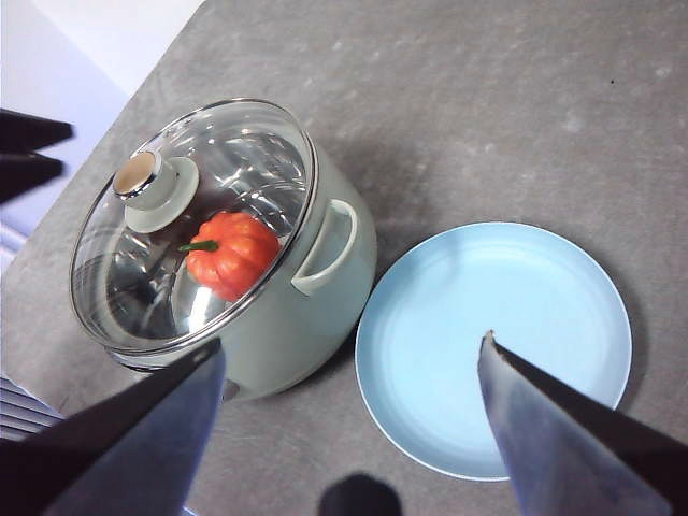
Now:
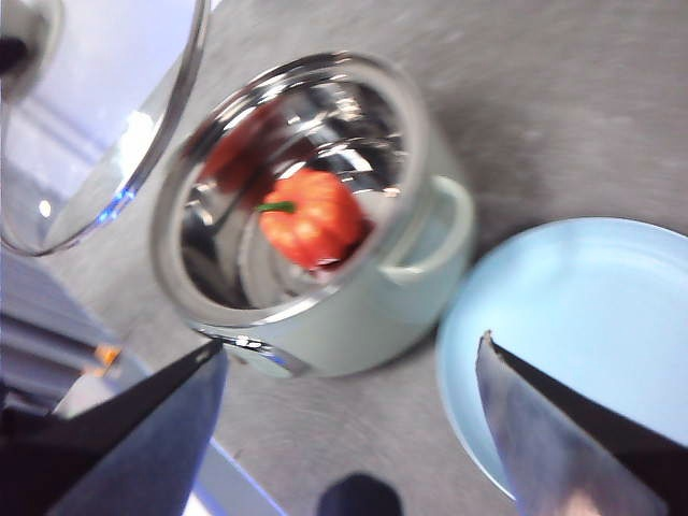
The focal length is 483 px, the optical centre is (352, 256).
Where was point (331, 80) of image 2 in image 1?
[241, 134]
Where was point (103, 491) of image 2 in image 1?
on the gripper
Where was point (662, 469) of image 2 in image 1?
on the gripper
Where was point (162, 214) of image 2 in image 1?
[91, 264]
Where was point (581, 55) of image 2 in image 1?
[452, 100]
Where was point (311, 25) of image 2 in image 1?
[229, 96]
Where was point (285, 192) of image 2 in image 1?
[207, 233]
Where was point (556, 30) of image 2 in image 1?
[432, 82]
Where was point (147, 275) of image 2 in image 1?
[83, 338]
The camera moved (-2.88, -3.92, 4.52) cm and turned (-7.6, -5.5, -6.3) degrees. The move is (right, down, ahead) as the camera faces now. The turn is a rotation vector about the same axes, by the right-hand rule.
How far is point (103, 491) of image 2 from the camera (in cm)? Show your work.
In image 1: it moves with the camera, so can't triangulate
Depth by eye ≈ 7.5 cm
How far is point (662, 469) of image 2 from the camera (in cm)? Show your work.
In image 1: it moves with the camera, so can't triangulate
Depth by eye ≈ 6.6 cm
